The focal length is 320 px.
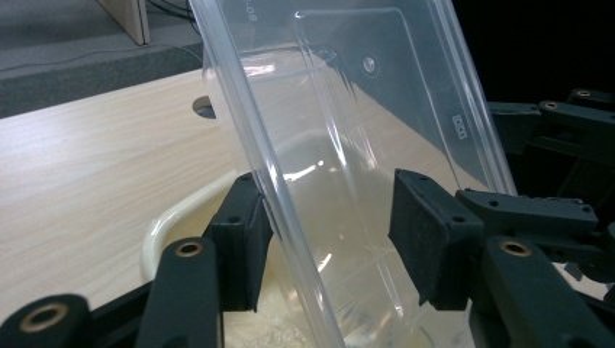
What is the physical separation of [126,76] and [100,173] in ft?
4.406

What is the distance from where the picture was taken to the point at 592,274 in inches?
4.14

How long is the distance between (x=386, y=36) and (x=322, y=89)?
0.045 m

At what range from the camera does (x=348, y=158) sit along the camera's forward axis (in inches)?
7.23

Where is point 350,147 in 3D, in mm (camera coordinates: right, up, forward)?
(25, 16, 184)

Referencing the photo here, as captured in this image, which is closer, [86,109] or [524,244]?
[524,244]

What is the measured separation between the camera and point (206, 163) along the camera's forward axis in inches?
14.87

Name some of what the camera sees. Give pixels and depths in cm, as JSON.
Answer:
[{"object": "lid", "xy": [363, 109], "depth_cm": 18.3}]

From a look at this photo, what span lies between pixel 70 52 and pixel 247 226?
1.851 meters

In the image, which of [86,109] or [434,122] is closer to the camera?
[434,122]

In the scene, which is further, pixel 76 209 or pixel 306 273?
pixel 76 209

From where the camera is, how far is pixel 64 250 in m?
0.279

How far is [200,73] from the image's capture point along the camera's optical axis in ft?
1.582

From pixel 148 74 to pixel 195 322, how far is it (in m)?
1.684

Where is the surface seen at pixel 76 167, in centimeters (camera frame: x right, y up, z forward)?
(-24.7, 0.7, 33.3)

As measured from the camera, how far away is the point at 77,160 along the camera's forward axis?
0.339 metres

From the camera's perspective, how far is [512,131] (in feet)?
0.489

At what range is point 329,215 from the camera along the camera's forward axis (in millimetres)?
181
